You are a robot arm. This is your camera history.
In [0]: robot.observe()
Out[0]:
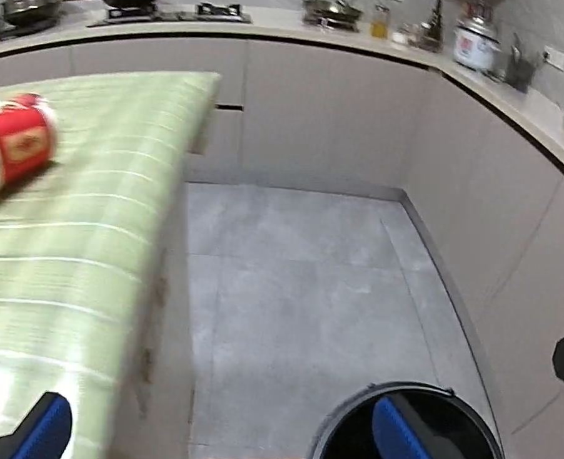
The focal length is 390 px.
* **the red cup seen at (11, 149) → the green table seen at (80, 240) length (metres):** 0.10
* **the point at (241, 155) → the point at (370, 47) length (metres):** 0.80
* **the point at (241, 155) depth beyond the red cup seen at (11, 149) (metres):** 1.59
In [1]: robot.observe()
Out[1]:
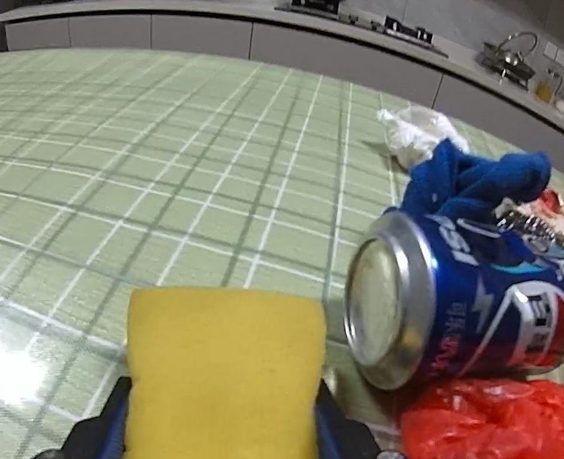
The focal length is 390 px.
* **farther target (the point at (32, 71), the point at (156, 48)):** point at (156, 48)
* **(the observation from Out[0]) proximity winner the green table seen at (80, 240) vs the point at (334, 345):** green table seen at (80, 240)
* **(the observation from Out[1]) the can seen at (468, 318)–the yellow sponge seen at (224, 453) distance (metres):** 0.08
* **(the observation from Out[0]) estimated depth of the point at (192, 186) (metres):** 1.87
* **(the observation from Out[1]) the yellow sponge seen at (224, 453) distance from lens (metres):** 0.08
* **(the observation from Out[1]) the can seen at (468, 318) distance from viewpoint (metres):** 0.11
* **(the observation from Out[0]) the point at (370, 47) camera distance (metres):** 1.53
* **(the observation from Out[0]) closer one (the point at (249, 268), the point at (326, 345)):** point at (326, 345)
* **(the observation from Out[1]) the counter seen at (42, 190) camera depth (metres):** 0.20
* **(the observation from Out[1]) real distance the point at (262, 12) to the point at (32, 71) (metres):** 1.20
